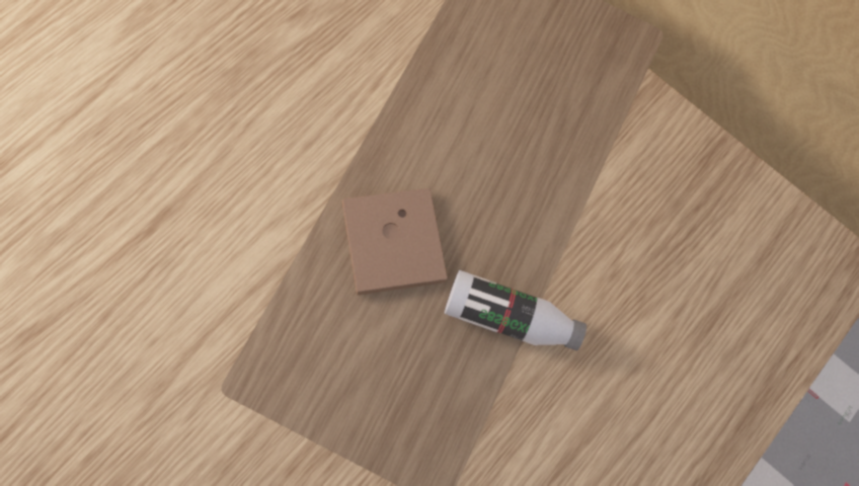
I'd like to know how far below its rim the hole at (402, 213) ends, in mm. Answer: 5
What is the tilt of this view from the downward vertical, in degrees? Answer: 19
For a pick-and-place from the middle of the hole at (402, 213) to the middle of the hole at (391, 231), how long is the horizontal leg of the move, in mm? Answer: 24
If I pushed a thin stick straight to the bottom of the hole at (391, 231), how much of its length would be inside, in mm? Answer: 3
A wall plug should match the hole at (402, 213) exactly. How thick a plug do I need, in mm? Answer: 10
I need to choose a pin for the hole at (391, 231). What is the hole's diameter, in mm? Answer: 19
